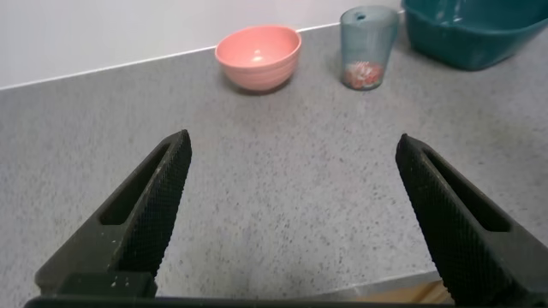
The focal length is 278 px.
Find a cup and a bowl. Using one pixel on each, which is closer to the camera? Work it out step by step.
Cup: pixel (369, 49), depth ≈ 40.3 cm
Bowl: pixel (258, 56), depth ≈ 53.2 cm
Depths: 40.3 < 53.2
Closer: cup
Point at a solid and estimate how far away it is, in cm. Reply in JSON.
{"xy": [364, 75], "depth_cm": 43.7}
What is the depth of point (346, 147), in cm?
38.3
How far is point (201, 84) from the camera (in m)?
0.542
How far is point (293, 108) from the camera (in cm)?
45.5
